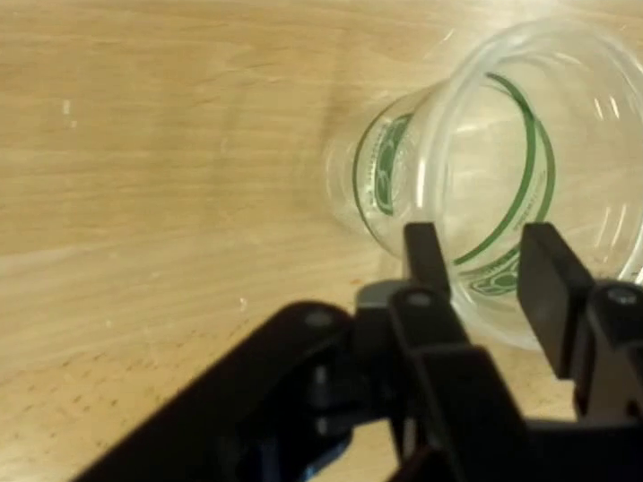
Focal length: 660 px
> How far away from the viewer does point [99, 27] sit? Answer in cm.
24.1
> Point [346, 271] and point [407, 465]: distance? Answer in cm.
20.7
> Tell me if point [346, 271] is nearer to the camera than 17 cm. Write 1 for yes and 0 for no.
0
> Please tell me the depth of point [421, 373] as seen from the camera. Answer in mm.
95
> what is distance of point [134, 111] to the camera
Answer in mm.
251
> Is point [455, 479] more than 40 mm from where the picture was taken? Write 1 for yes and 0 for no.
1
